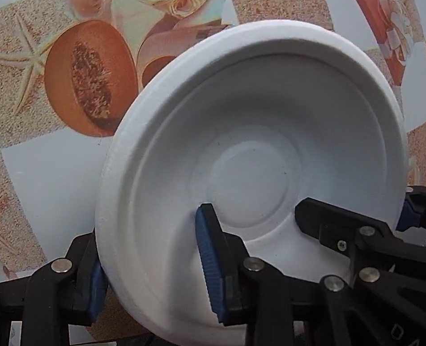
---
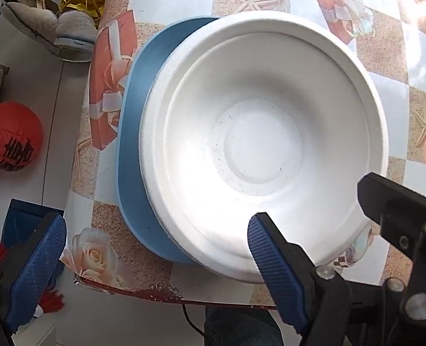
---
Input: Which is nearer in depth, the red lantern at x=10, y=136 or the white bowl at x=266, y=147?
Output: white bowl
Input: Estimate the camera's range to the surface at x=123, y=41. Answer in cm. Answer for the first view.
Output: 10.2
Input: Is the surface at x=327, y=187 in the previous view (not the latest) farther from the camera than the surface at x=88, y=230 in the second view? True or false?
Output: false
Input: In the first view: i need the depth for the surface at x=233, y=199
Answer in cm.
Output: 12.9
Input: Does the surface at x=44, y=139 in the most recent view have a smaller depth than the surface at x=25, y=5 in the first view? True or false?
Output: false
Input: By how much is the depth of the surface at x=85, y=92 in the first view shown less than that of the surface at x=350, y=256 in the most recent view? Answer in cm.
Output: 10.1
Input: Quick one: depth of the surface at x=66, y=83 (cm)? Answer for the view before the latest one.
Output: 9.9
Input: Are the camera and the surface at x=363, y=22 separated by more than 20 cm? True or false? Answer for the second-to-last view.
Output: false
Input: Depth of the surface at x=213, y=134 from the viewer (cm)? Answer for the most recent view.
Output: 15.2
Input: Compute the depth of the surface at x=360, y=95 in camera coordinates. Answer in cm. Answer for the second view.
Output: 14.2
